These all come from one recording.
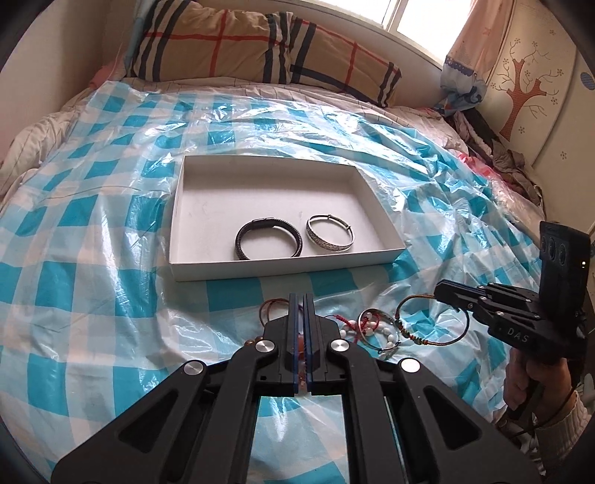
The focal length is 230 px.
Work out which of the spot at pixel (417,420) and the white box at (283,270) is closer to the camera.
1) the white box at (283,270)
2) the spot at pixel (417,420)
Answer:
2) the spot at pixel (417,420)
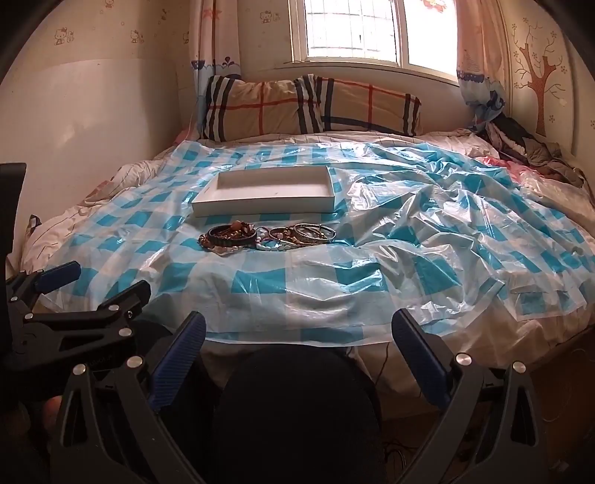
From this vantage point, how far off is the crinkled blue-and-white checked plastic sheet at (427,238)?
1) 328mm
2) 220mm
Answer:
1) 328mm
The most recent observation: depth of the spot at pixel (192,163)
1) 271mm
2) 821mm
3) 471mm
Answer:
2) 821mm
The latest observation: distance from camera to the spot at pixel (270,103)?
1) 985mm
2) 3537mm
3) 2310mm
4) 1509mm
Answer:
1) 985mm
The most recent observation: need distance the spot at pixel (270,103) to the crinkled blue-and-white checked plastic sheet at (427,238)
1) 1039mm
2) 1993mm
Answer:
1) 1039mm
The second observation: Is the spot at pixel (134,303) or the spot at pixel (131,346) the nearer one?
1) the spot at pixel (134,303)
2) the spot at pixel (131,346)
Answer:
2) the spot at pixel (131,346)
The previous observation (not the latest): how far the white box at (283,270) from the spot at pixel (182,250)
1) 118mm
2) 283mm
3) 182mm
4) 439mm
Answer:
1) 118mm
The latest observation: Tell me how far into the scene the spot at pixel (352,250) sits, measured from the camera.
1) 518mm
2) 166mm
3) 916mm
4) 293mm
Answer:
4) 293mm
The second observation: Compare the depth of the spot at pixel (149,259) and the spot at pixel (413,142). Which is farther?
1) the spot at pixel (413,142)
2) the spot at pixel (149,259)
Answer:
1) the spot at pixel (413,142)
